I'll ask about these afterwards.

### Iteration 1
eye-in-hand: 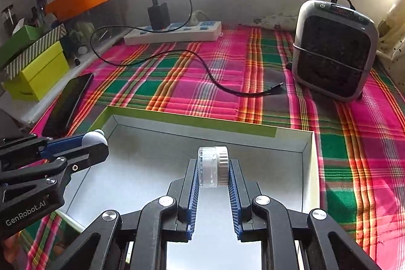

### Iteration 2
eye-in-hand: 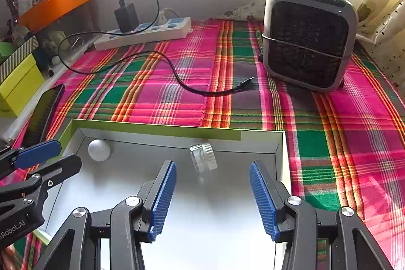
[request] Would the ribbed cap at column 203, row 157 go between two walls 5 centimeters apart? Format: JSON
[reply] {"answer": true}
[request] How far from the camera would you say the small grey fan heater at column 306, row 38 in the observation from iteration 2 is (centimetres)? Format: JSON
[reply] {"answer_cm": 18.2}
